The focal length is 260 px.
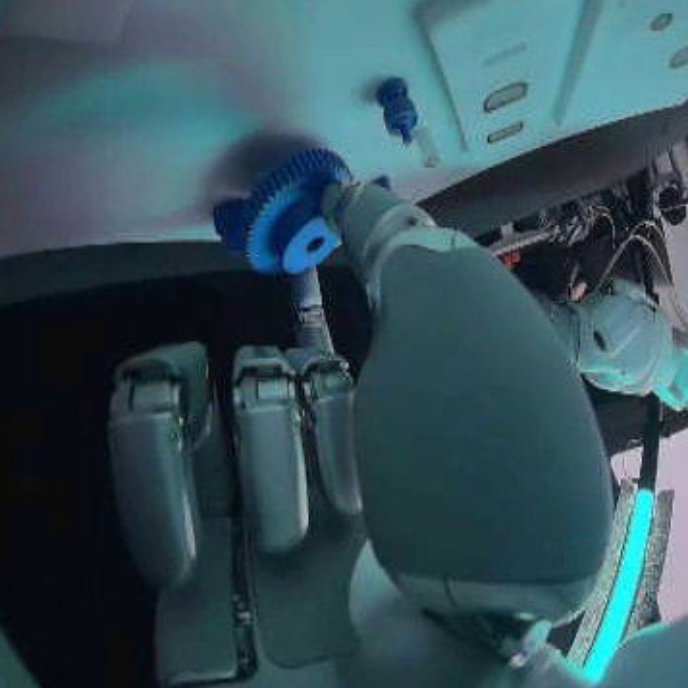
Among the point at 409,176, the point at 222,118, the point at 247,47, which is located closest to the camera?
the point at 247,47

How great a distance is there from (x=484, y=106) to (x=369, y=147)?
2.53 inches

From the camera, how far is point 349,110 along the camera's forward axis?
0.094 m

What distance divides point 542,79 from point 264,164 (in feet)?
0.466

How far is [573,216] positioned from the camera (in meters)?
0.835

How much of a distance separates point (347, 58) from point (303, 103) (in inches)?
0.91

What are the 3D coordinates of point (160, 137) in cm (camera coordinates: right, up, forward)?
(-6.9, 5.8, 7.0)

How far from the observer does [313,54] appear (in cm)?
6.3

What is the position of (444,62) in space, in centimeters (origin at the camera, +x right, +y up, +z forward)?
(3.4, 8.2, 6.7)

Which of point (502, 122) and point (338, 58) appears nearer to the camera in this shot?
point (338, 58)

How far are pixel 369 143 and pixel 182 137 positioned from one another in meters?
0.092

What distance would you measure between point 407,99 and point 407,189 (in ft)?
0.375

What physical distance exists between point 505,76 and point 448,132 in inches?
2.03

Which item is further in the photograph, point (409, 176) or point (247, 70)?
point (409, 176)

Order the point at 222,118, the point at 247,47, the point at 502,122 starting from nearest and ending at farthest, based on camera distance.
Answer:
the point at 247,47
the point at 222,118
the point at 502,122

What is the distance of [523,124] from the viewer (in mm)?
111

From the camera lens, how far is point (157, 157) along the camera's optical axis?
0.254 ft

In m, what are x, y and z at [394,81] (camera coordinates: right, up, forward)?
(0.018, 0.085, 0.082)

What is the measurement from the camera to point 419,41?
0.208 ft

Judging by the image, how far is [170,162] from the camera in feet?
0.276

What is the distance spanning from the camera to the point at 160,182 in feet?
0.299

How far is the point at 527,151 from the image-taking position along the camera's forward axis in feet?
0.507

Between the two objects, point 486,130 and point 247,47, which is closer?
point 247,47
